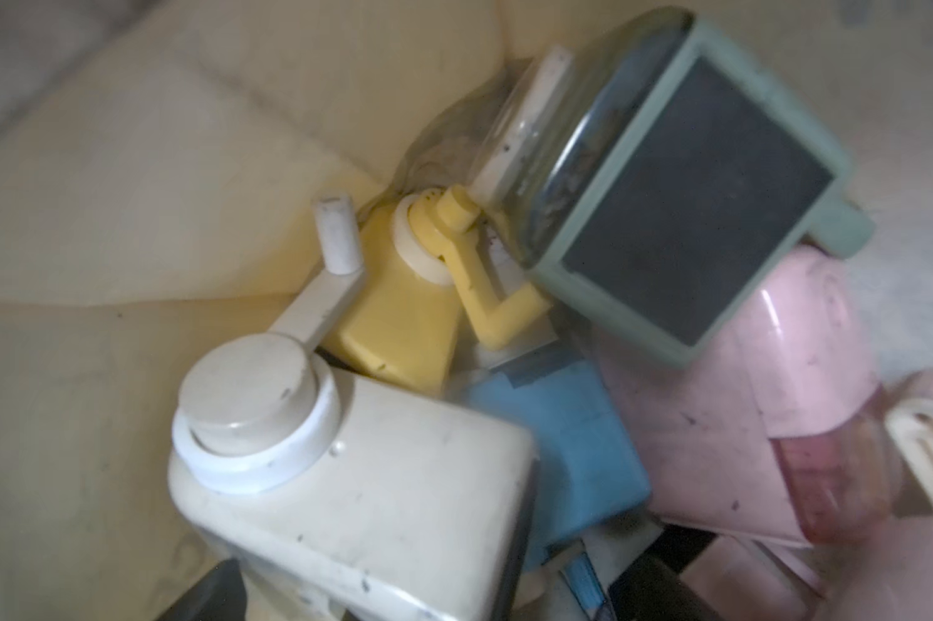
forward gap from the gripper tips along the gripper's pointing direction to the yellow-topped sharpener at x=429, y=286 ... 0.070 meters
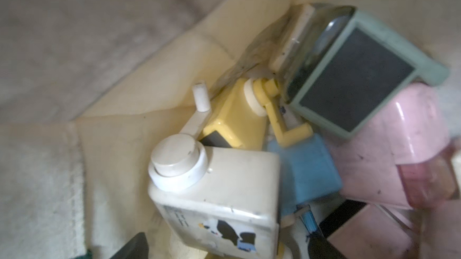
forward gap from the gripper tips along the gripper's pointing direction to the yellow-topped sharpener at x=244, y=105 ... 0.071 meters
